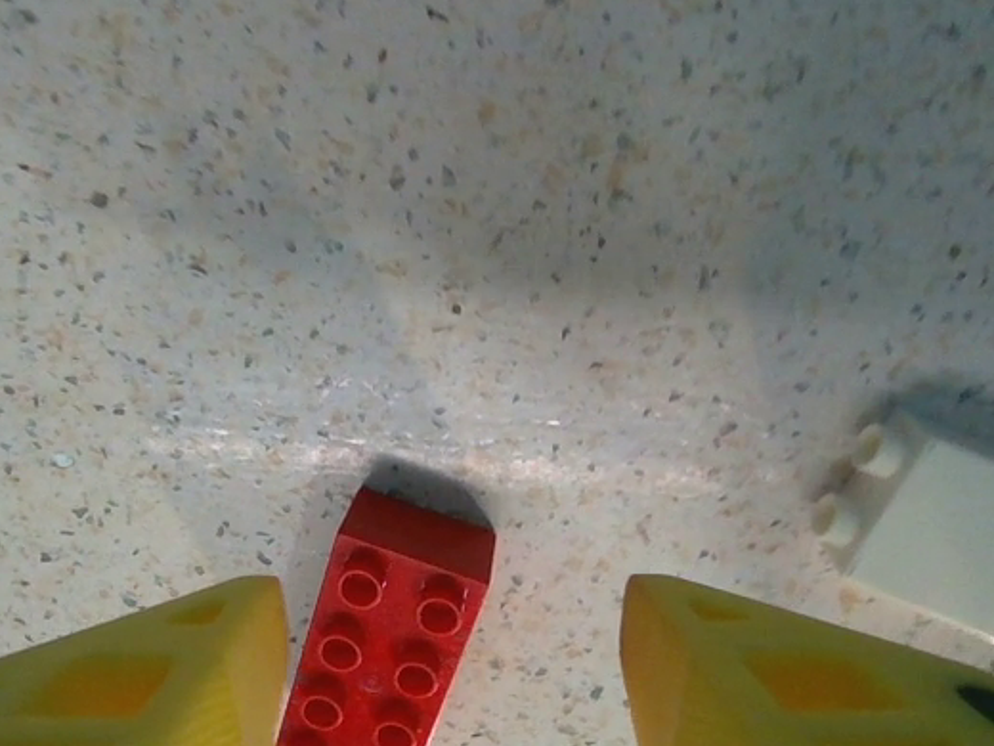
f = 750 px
**Judging by the picture, is the gripper right of the red brick at <392, 655> or left of it?**
right

**The cream lego at <956, 530> is the target. Which way does the red brick at <392, 655> have to move in the image to reach it, right or left?**
right

**Is advancing the gripper 50 mm too little to take its fingertips up to the cream lego at <956, 530>? True or false?**
false

**If the red brick at <392, 655> is your reference, is the cream lego at <956, 530> up or down in this image?**
up

**Would the gripper's fingertips be past the red brick at <392, 655> after a 20 mm push forward? True or false?**
false

